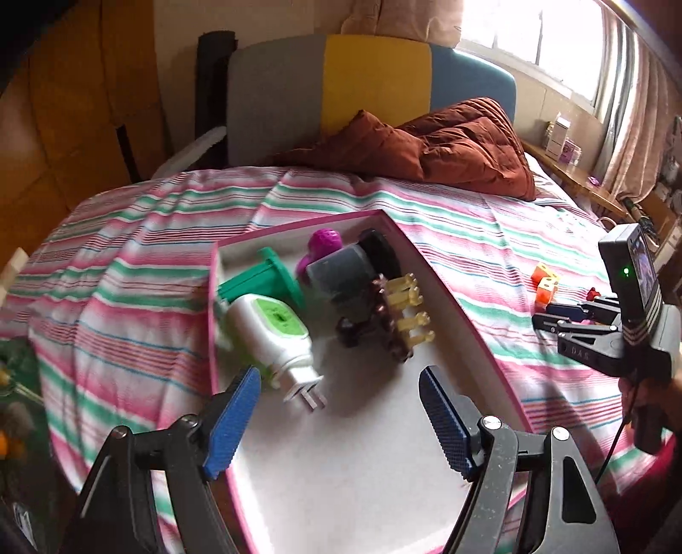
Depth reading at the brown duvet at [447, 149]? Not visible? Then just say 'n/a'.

14.7 inches.

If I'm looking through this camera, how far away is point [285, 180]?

14.7 inches.

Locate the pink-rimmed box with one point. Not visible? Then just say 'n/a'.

[455, 341]

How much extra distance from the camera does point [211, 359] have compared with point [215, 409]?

3.2 inches.

